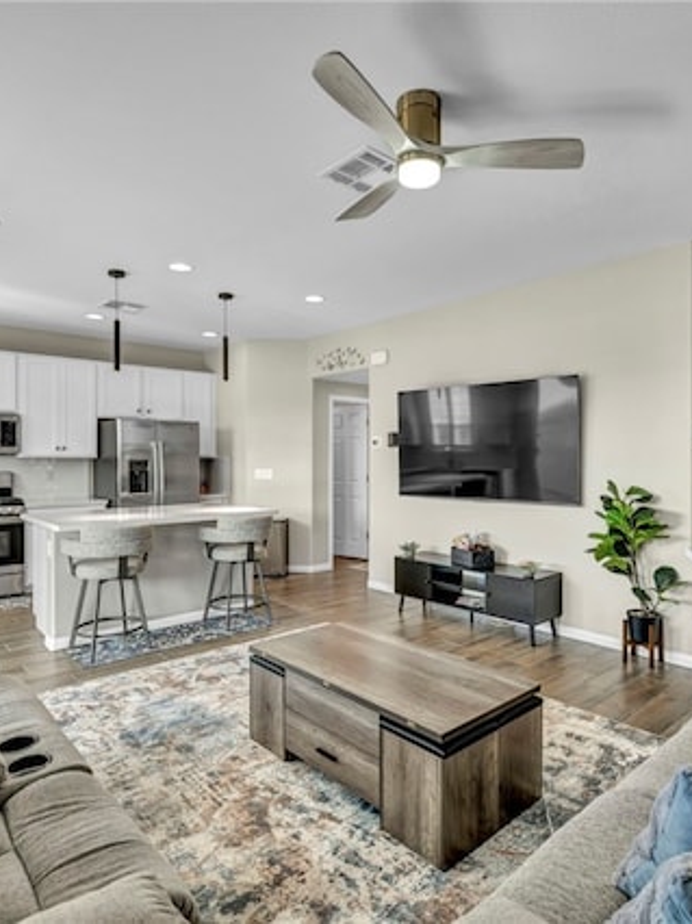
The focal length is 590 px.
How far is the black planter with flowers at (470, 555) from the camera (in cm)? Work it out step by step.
Edge pixels: (450, 553), (496, 553)
Physical size ≈ 36.5 cm
Size in pixels = 496 - 450 = 46 px
Depth = focal length × physical size / size in pixels = 590 × 36.5 / 46 = 468.2 cm
